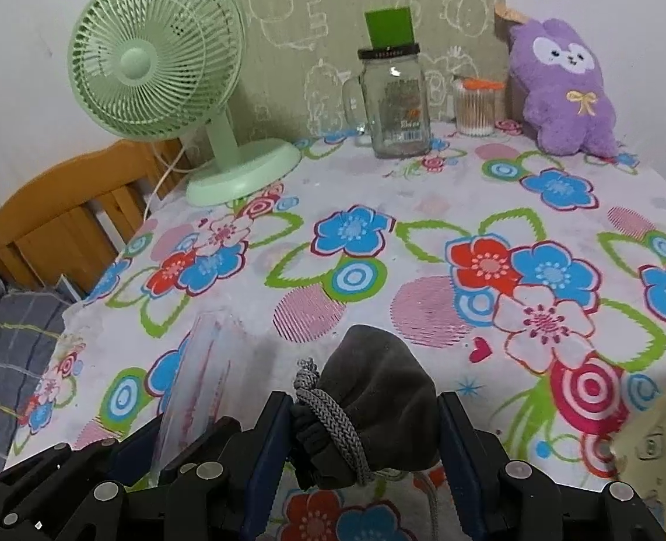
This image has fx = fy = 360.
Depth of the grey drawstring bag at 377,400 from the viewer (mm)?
109 mm.
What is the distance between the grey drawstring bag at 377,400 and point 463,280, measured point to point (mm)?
156 mm.
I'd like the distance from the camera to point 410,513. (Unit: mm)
135 mm.
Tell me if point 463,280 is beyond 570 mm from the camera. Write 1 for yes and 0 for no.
0
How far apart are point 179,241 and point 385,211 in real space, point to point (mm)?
235 mm.
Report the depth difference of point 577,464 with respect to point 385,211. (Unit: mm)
-207 mm.
